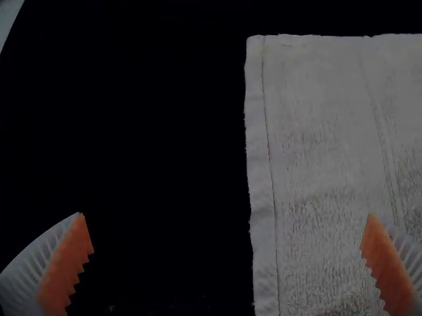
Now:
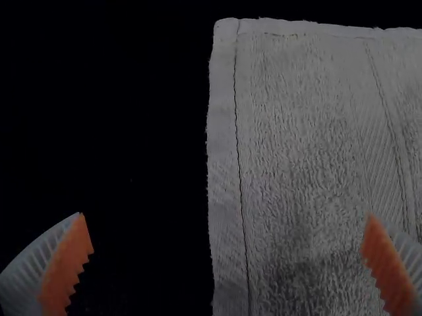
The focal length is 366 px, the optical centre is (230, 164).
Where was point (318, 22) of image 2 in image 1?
[321, 35]
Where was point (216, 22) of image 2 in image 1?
[247, 38]
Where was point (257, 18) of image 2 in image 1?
[277, 34]
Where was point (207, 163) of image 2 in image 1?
[246, 135]
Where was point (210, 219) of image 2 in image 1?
[248, 171]
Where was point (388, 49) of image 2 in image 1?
[374, 52]
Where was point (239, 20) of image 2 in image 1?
[264, 37]
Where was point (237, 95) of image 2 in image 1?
[265, 89]
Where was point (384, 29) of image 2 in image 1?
[371, 37]
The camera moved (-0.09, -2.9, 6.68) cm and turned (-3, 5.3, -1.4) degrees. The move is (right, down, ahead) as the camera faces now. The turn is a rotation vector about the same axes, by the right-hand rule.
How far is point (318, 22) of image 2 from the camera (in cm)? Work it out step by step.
Same point in image 1: (321, 35)
Lens distortion: too large to triangulate
Estimated depth ≈ 17.8 cm
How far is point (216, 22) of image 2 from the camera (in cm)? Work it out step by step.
Same point in image 1: (247, 38)
Lens distortion: too large to triangulate
Estimated depth ≈ 18.0 cm
